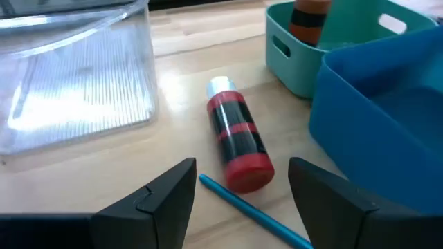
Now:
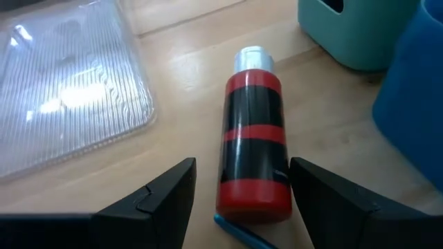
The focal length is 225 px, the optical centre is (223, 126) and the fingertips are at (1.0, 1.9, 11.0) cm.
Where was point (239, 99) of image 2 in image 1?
[220, 111]
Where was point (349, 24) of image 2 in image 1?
[295, 66]
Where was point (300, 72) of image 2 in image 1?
[266, 96]
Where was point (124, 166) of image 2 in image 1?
[130, 147]
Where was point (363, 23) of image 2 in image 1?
[302, 66]
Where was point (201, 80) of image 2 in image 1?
[191, 94]
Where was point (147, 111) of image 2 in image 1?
[150, 111]
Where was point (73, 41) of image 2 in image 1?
[91, 57]
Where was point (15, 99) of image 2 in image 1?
[42, 94]
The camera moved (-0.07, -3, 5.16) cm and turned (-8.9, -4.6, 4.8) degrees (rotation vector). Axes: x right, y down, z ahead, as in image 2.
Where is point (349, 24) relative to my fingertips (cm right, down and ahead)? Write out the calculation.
Same point in image 1: (295, 66)
Lens distortion: small
Without the rotation = (295, 66) rotated by (8.9, 4.6, -4.8) degrees = (313, 17)
Shift in x = 313 - 349 = -36 px
Pixels from centre = 313 - 223 = 90 px
Depth = (focal length · move right - pixels from centre · move ahead) / shift = (225 · (-0.07) - 90 · 5.16) / (-36) = (-15.75 - 464.4) / (-36) = -480.15 / (-36) = 13.3 cm
Right of the camera ≈ 7.6 cm
Down from the camera ≈ -6.1 cm
From the fingertips = (right, down, depth) - fingertips = (7.6, -6.1, 13.3) - (1.0, 1.9, 11.0) = (6.6, -8.0, 2.3) cm
Would closing now pinch that exact spot? no
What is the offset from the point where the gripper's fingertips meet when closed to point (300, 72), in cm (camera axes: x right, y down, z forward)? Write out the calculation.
Same point in image 1: (266, 96)
Lens distortion: small, but the parallax is too slight for a reliable depth
Estimated depth ≈ 16.3 cm
Right of the camera = (x - centre x) · depth / focal length = (300 - 223) · 16.3 / 225 = 5.6 cm
Down from the camera = (y - centre y) · depth / focal length = (72 - 126) · 16.3 / 225 = -3.9 cm
From the fingertips = (right, down, depth) - fingertips = (5.6, -3.9, 16.3) - (1.0, 1.9, 11.0) = (4.6, -5.8, 5.3) cm
Would closing now pinch that exact spot? no
